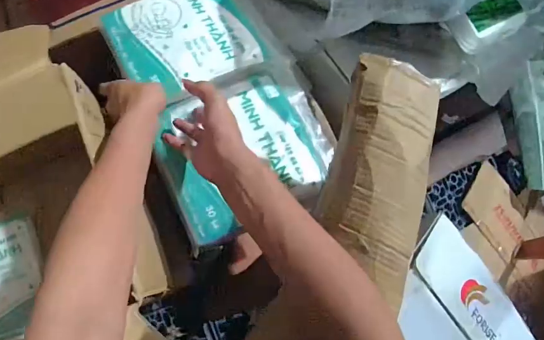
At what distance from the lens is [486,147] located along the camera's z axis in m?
0.97

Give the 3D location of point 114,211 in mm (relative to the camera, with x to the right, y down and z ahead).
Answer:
(-129, 33, 300)

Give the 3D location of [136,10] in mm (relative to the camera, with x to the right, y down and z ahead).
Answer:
(-198, -263, 563)

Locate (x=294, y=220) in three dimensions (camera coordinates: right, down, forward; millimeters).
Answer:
(22, 47, 368)

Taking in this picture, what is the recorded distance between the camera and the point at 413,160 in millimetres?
395

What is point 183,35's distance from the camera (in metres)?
0.56

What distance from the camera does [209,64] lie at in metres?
0.55

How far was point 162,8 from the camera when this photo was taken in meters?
0.57

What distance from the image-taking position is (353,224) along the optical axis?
38.3 centimetres

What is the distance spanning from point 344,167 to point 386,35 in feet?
1.41

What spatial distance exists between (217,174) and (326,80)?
0.36 meters

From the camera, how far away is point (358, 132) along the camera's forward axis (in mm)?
416

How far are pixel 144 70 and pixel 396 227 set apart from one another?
39.5 cm

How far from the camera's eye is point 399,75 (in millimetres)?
423

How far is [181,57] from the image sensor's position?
0.55 m
